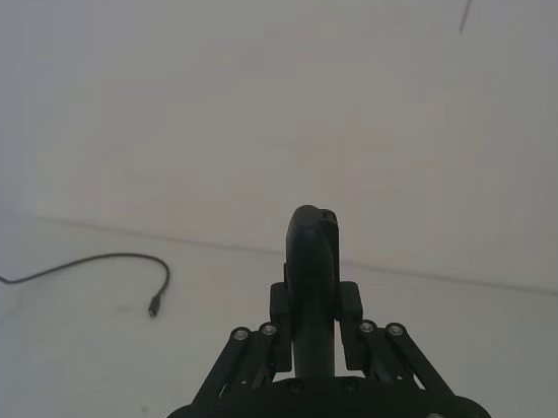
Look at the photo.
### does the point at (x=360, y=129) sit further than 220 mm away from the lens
yes

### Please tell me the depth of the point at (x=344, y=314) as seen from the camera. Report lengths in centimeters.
15.3 cm

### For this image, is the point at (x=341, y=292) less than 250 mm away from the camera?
yes

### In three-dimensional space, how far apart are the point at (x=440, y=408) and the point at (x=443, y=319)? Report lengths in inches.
15.3 in

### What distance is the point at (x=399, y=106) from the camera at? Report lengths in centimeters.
48.6 cm

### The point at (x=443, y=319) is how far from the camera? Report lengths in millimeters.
453 mm

